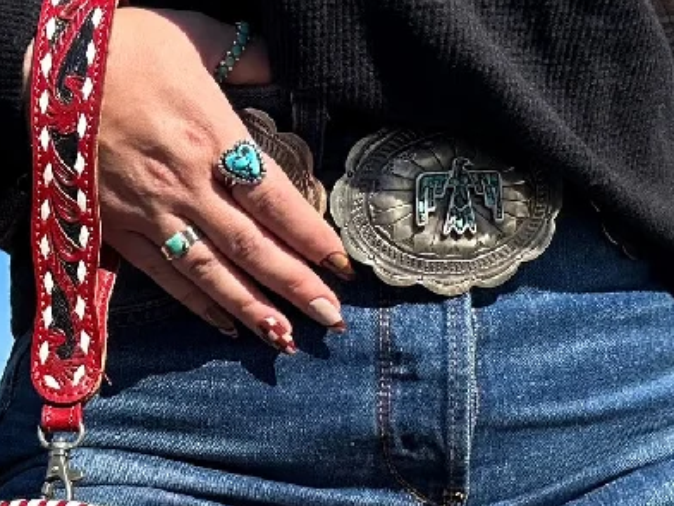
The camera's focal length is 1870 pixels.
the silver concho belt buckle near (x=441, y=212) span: 8.9cm
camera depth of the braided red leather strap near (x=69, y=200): 73.6cm
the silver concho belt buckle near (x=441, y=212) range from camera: 73.4cm
